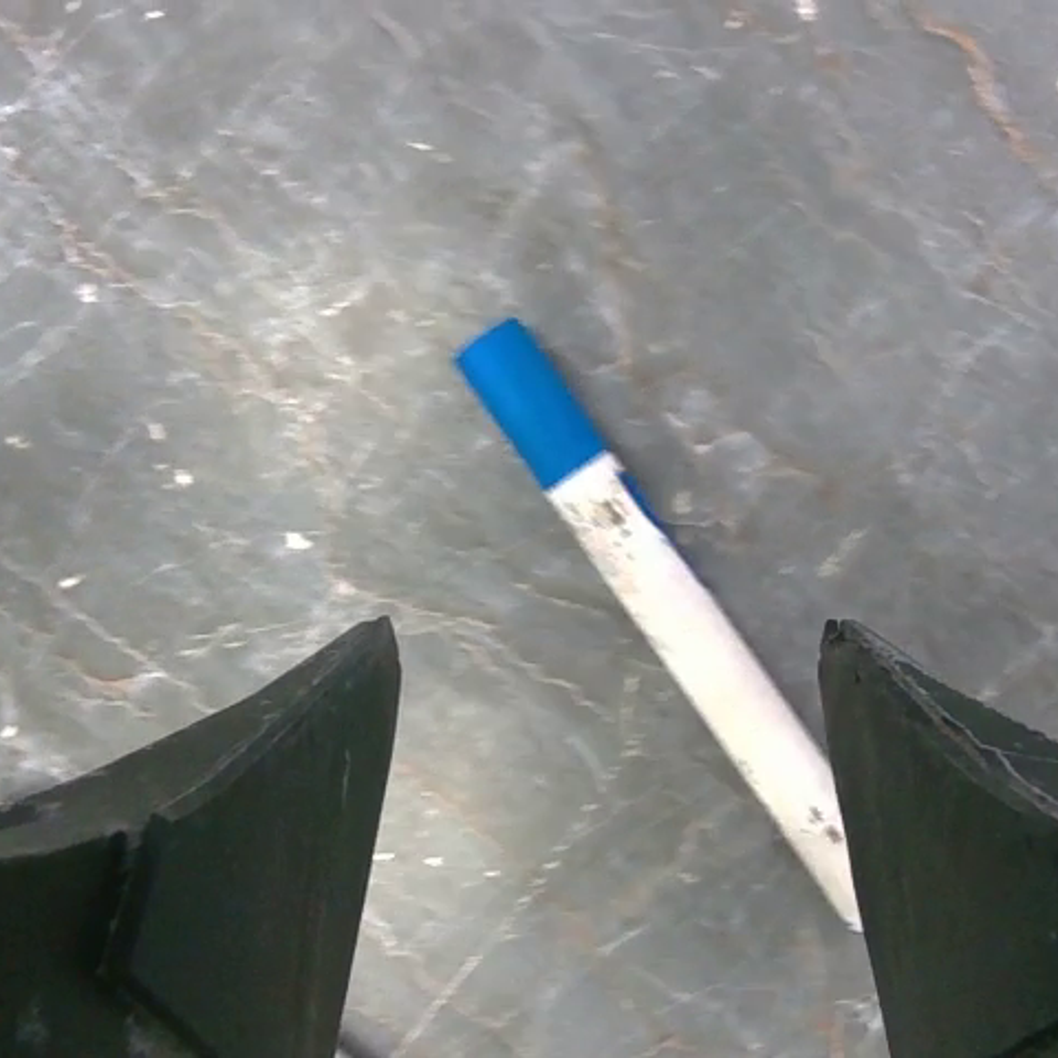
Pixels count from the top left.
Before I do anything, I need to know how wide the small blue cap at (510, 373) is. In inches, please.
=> 0.6 in
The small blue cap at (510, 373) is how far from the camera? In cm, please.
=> Approximately 17.6 cm.
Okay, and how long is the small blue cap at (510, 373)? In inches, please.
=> It measures roughly 1.2 in.
